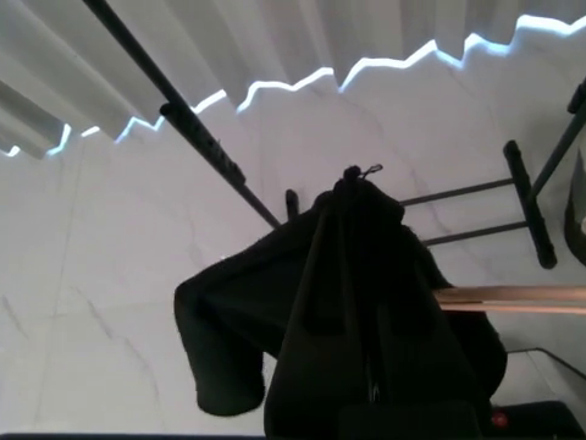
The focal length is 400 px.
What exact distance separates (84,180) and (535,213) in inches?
63.40

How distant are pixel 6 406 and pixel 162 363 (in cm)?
56.4

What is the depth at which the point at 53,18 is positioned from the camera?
116.6cm

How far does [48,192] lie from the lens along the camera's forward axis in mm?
1643

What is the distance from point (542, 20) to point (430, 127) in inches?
20.44

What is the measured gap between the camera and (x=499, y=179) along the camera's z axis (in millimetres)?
1173

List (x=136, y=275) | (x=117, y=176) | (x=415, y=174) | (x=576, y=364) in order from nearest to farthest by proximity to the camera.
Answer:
(x=576, y=364) < (x=415, y=174) < (x=136, y=275) < (x=117, y=176)

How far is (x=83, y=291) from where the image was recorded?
1434 mm

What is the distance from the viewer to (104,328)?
1.359 metres

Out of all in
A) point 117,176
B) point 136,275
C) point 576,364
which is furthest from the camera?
point 117,176

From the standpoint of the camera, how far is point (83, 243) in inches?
59.47

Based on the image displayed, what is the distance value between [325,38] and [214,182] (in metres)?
0.621

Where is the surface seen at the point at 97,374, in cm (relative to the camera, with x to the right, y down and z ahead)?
(-62.8, 49.9, 130.4)

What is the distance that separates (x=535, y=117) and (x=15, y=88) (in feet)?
5.729

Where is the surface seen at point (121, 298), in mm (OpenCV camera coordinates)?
(-581, 270, 1383)

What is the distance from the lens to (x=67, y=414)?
1.280 meters

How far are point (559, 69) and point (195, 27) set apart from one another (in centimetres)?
117.7

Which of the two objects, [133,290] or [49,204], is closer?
[133,290]

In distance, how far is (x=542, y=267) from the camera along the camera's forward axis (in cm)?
105.4

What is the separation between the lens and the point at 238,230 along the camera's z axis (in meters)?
1.359

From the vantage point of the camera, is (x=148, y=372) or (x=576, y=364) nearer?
(x=576, y=364)

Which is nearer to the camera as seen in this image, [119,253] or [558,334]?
[558,334]

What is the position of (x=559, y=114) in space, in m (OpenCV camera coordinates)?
(0.851, -0.337, 1.195)
